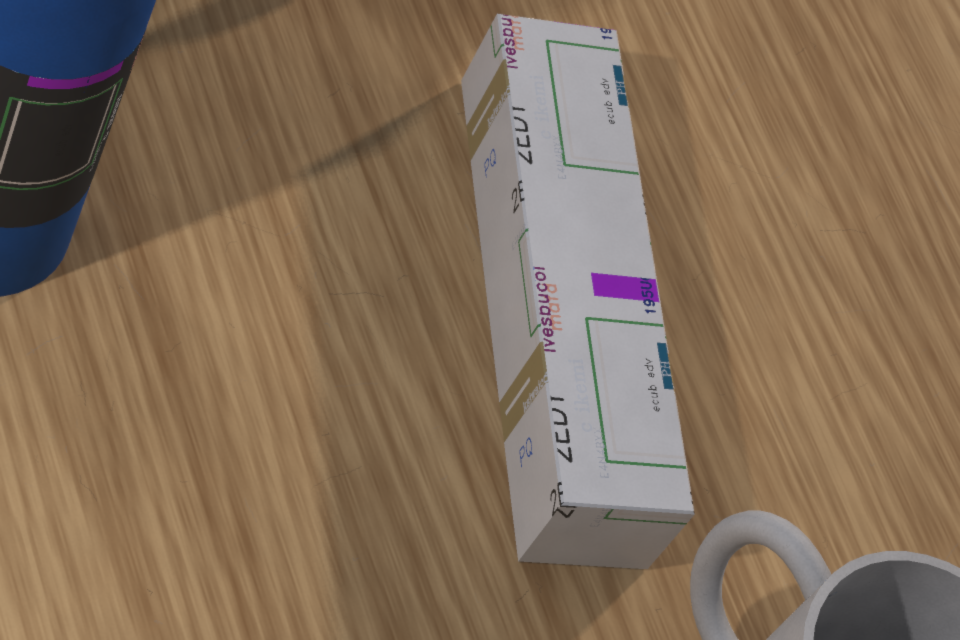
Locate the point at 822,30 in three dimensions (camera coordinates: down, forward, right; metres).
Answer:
(-0.113, 0.961, 0.133)

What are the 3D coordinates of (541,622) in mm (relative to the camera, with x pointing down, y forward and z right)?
(95, 778, 19)

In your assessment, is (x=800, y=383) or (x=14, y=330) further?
(x=800, y=383)

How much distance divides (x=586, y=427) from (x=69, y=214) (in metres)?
0.173

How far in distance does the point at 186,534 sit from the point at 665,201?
233mm

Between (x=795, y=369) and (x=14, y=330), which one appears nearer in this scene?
(x=14, y=330)

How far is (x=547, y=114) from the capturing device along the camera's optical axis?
32.92 inches

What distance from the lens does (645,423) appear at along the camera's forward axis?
2.563 ft

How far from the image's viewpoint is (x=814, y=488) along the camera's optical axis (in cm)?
84.2

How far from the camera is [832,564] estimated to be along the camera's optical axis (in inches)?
32.58

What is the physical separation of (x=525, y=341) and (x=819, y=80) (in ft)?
0.696

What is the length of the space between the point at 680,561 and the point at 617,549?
31 millimetres

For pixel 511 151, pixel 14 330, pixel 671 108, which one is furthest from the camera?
pixel 671 108

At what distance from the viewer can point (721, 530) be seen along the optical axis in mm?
741

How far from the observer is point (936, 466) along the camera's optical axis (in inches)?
34.04

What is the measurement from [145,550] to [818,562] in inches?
7.93

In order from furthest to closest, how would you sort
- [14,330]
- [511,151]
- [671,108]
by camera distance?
[671,108], [511,151], [14,330]

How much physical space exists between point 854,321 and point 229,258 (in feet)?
0.757

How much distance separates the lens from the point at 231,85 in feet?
2.790

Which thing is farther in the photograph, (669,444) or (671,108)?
(671,108)

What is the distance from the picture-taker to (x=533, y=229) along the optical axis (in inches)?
31.80

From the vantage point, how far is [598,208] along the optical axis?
32.35 inches

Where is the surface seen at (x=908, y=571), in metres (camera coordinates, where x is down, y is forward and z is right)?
(0.073, 0.718, 0.125)
